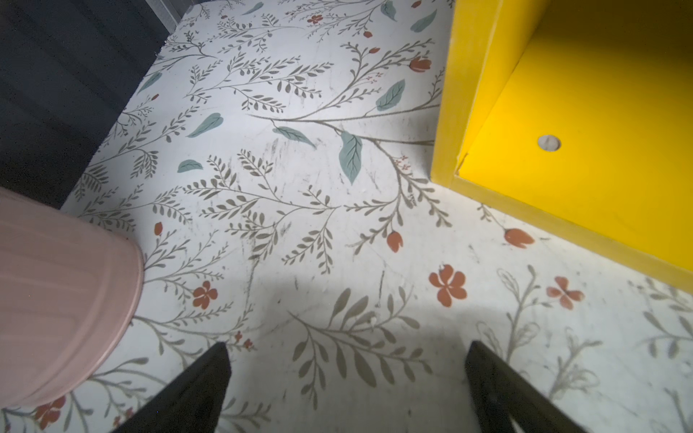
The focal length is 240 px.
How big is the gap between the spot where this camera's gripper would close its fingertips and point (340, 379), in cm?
1.7

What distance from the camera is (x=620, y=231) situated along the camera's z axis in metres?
0.10

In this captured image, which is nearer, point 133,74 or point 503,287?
point 503,287

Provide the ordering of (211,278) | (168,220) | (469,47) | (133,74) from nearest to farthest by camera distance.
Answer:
(469,47)
(211,278)
(168,220)
(133,74)

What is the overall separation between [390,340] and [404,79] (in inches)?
6.25

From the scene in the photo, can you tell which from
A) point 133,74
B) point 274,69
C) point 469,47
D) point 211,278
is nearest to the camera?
point 469,47

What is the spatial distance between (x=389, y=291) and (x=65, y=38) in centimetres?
36.3

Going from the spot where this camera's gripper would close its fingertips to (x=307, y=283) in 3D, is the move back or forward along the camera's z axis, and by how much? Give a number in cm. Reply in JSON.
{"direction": "forward", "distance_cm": 2.9}

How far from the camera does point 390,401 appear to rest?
0.316 feet

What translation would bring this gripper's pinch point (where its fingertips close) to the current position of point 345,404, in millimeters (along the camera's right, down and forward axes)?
(-1, 21, 4)

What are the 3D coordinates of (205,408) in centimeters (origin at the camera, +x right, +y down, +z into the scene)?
(-4.8, 6.1, 8.3)

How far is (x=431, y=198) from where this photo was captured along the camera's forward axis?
0.427 ft

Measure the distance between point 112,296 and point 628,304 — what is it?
0.23 metres

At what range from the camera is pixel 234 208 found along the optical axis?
0.507 ft

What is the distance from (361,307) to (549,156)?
0.11 metres

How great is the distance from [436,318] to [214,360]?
0.289 feet

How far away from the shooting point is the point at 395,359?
0.10m

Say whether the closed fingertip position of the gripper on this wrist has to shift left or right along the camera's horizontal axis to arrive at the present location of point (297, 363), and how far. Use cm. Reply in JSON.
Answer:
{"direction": "left", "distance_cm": 2.2}

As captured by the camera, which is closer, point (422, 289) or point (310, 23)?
point (422, 289)

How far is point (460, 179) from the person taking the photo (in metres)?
0.12

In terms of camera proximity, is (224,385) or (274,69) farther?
(274,69)

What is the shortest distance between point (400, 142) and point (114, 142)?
0.25 meters

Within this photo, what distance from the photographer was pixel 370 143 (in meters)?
0.15

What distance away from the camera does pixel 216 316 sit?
126 millimetres

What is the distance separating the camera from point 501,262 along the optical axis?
110mm

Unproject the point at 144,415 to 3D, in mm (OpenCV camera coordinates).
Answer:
(-52, 48, 62)

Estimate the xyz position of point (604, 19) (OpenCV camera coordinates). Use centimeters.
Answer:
(15.1, -10.8, 14.2)
